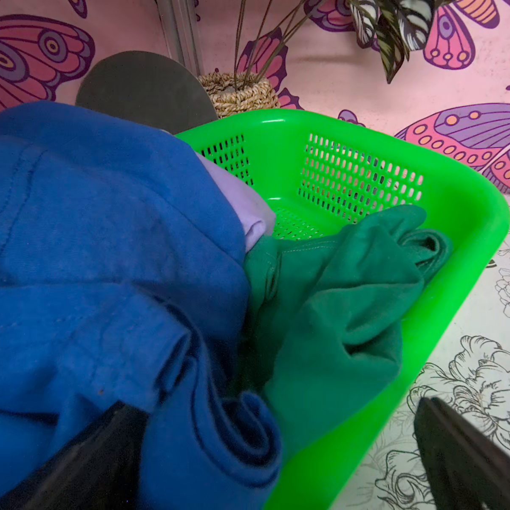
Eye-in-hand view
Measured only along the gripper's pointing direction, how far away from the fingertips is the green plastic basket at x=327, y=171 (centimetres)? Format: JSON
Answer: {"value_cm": 26.0}
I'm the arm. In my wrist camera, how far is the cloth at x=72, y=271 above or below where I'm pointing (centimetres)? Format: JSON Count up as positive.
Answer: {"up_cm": 3.4}
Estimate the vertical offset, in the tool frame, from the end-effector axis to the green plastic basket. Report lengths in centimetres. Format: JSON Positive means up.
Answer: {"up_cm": 1.8}
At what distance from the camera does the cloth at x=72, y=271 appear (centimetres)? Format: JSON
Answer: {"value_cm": 10.5}
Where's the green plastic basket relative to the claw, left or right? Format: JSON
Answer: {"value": "right"}
